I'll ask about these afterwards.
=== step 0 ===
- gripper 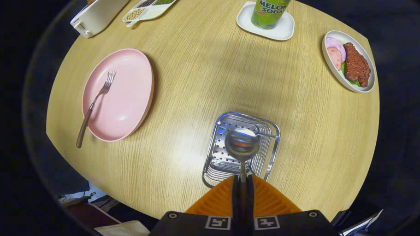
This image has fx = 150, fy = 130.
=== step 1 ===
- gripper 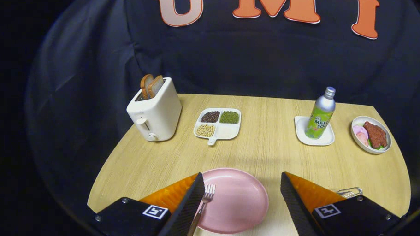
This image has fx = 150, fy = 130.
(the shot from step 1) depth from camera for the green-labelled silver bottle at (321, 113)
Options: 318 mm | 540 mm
318 mm
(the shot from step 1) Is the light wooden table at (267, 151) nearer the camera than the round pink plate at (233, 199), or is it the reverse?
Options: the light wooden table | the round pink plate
the round pink plate
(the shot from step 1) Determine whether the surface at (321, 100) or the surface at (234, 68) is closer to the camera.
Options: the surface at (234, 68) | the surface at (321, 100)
the surface at (321, 100)
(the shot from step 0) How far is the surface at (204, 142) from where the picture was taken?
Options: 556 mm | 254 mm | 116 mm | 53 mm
254 mm
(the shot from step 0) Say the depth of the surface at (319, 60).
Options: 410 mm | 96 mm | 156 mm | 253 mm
253 mm
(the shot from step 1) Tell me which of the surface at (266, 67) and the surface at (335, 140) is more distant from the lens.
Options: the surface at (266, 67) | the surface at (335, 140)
the surface at (266, 67)
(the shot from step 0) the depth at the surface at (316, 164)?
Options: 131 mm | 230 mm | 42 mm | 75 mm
230 mm
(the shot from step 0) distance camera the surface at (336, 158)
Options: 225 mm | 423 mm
225 mm
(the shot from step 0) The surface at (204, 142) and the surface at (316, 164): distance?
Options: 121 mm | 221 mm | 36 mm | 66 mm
221 mm
